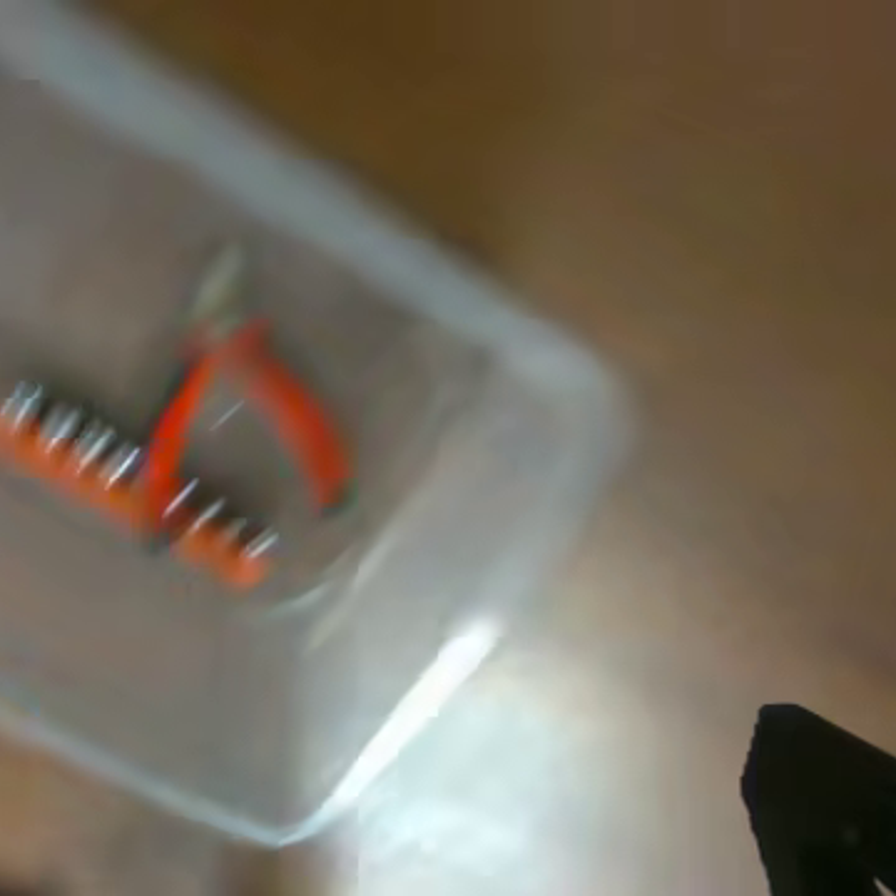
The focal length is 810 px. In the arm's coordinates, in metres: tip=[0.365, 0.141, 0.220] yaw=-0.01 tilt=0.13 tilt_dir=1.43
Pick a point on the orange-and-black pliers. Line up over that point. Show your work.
Orange-and-black pliers: at (227, 332)
Spot straight below the gripper: (345, 358)
Gap right in the image ≈ -0.046 m
Gap up in the image ≈ 0.011 m
Image right, in the arm's axes = (cos(yaw), sin(yaw)) = (cos(-0.01), sin(-0.01)) = (1.000, -0.010)
Image up, in the arm's axes = (-sin(yaw), cos(yaw)) = (0.010, 1.000)
Move = gap right × image right + gap up × image up = -0.046 × (1.000, -0.010) + 0.011 × (0.010, 1.000) = (-0.046, 0.011) m
Goal = tip + move = (0.365, 0.141) + (-0.046, 0.011) = (0.319, 0.152) m
Distance to move = √((-0.046)² + 0.011²) = 0.047 m
Lined up before the move (within 0.02 m)? 0.047 ≥ 0.02, so no
